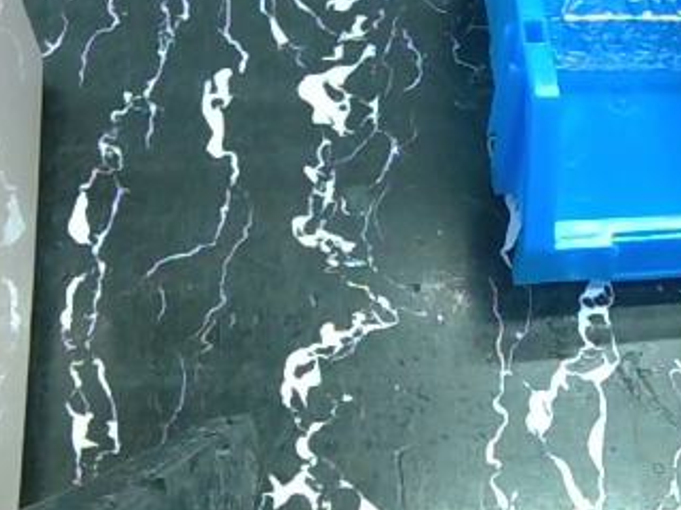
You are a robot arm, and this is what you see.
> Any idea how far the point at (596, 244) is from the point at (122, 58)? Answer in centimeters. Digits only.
25.9
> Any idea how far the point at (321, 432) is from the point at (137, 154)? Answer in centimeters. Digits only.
16.4
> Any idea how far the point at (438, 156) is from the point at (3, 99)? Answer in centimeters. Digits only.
19.0
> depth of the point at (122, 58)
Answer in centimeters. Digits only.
49.8
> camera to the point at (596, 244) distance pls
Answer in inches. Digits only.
14.8
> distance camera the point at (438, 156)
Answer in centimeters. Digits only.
46.7
